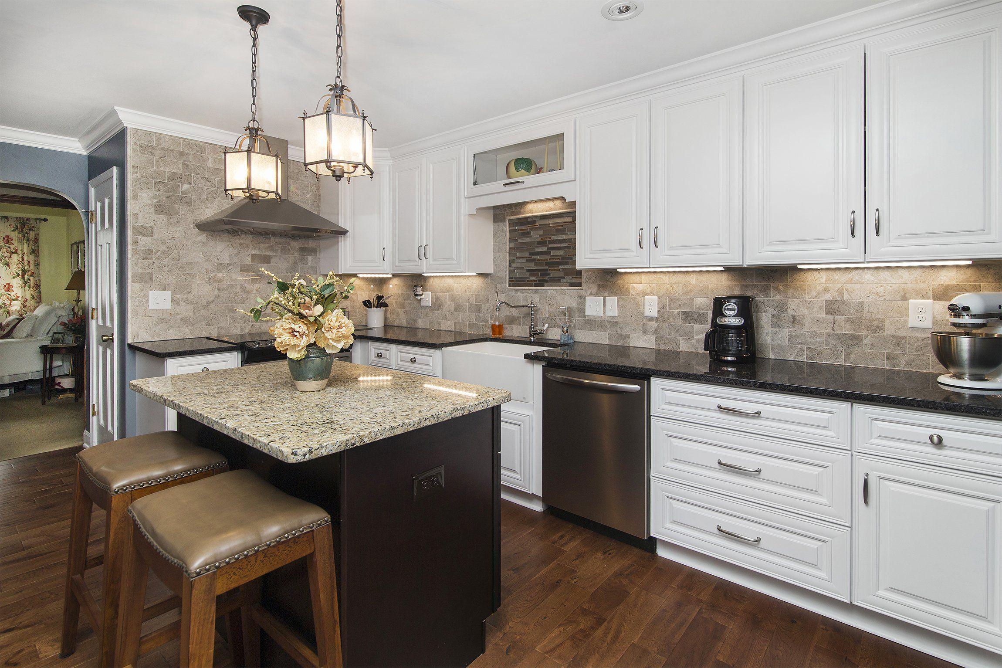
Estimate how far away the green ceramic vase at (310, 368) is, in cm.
170.6
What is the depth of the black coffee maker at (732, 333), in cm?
238.3
